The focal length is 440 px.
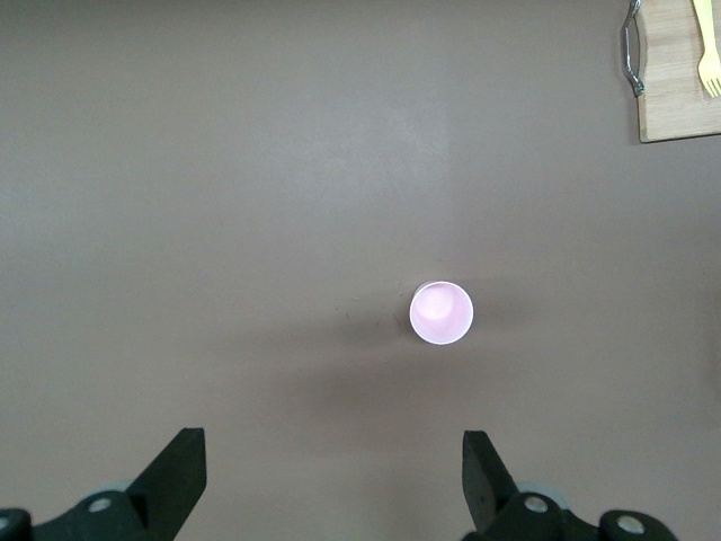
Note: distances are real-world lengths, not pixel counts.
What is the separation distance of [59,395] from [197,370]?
0.698 feet

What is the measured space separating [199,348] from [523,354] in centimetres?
45.7

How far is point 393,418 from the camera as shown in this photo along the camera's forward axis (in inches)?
24.67

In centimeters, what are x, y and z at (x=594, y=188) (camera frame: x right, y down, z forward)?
(30.7, -11.5, 57.8)

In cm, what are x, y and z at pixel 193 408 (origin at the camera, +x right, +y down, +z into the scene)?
(-24.8, 19.4, 63.2)

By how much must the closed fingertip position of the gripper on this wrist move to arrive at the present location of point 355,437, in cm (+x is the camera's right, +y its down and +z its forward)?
(-0.2, 17.3, 46.7)

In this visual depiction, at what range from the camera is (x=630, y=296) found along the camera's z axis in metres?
0.596

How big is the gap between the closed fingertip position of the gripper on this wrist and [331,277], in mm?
444

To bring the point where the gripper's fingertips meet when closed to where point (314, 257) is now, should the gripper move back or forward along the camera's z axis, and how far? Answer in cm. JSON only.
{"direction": "forward", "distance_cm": 43.5}

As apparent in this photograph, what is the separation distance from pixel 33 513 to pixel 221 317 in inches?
16.87

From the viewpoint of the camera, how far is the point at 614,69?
0.558 m

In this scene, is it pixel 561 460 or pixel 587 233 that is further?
pixel 561 460

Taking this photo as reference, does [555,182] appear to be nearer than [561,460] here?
Yes

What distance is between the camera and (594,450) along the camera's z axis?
2.050 feet

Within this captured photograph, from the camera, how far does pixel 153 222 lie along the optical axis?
59.8 cm

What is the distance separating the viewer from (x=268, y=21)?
1.839ft

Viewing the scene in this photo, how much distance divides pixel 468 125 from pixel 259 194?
0.956 ft

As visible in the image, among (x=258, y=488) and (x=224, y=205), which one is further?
(x=258, y=488)

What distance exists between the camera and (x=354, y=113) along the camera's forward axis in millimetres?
573

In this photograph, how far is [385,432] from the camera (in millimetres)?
629

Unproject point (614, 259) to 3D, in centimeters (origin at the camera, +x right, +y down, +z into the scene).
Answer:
(34.1, -2.1, 59.0)

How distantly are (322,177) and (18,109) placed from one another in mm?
419

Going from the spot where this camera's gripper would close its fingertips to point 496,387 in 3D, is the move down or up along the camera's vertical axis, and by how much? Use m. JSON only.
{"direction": "down", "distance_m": 0.096}

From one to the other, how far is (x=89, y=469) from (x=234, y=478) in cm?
22.0

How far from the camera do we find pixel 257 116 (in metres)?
0.576
